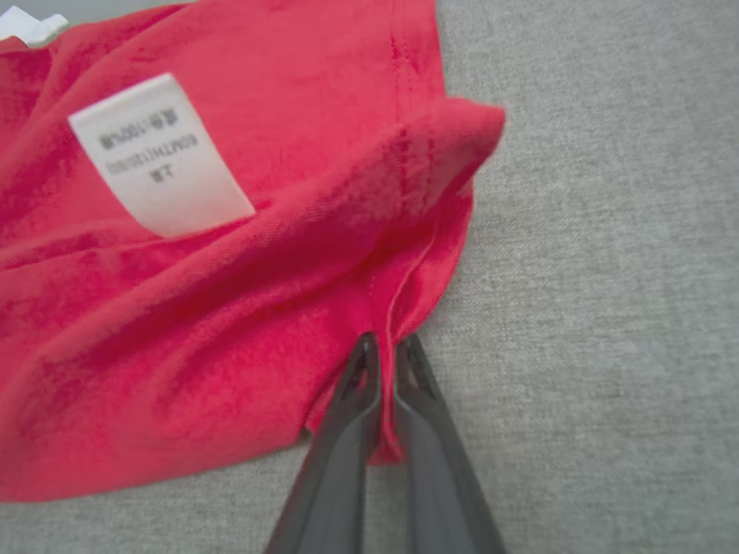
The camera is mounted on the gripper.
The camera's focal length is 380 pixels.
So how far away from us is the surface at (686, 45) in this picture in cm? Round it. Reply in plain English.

Its depth is about 12 centimeters.

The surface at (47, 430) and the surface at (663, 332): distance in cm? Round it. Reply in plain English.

About 16 centimeters apart.

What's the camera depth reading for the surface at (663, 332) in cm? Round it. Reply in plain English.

I'd estimate 9 centimeters.

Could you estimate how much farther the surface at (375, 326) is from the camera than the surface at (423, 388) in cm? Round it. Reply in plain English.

The surface at (375, 326) sits 2 centimeters further back.

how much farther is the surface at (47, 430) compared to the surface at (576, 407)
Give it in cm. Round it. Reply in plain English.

Something like 2 centimeters.

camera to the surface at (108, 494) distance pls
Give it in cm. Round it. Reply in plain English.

10 centimeters or so.

